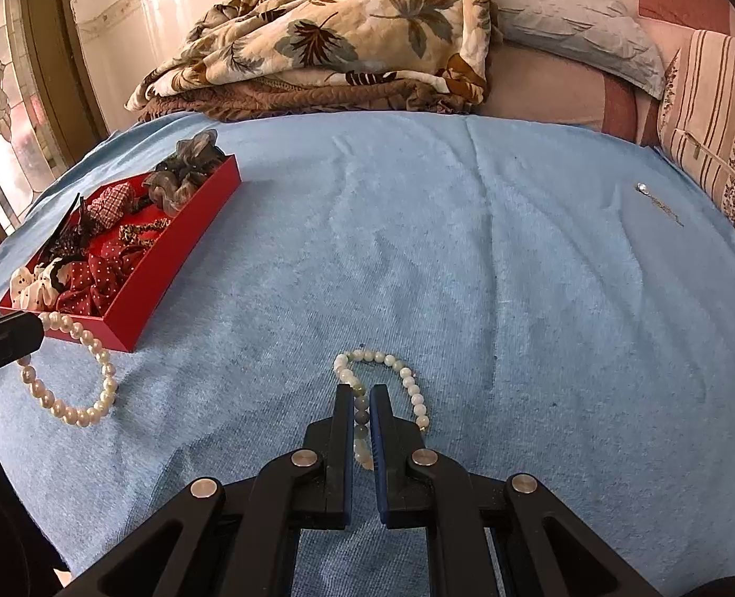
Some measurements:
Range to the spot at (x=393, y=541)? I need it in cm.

10.5 cm

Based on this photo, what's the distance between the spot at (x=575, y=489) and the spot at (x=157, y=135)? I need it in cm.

82.6 cm

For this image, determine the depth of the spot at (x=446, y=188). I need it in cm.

29.4 cm

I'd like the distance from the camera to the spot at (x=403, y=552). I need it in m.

0.102 m

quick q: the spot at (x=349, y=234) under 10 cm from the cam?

no

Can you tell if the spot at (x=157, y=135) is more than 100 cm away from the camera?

no

